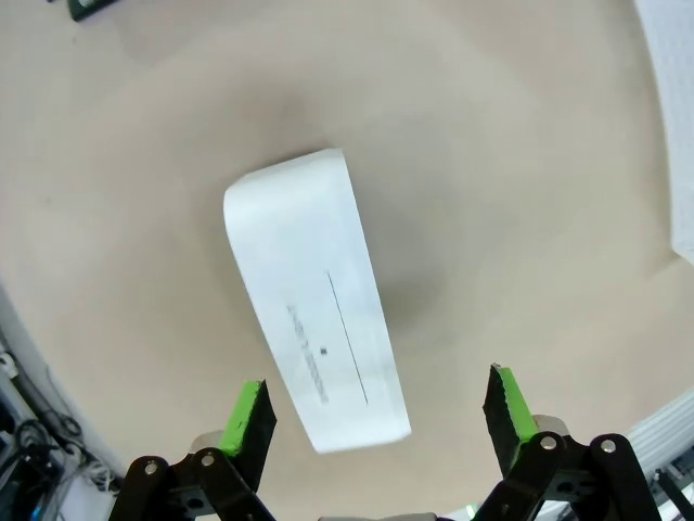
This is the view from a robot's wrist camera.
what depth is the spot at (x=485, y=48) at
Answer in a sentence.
Relative to the camera, the spot at (x=485, y=48) sits at a depth of 18.0 centimetres.
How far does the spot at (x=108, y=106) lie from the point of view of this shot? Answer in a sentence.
In this image, the depth of the spot at (x=108, y=106) is roughly 17.3 centimetres.
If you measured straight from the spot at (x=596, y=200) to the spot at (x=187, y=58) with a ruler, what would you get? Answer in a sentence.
The direct distance between the spot at (x=596, y=200) and the spot at (x=187, y=58) works out to 25.5 centimetres.
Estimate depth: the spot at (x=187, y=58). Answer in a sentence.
The spot at (x=187, y=58) lies at roughly 16.9 centimetres from the camera.
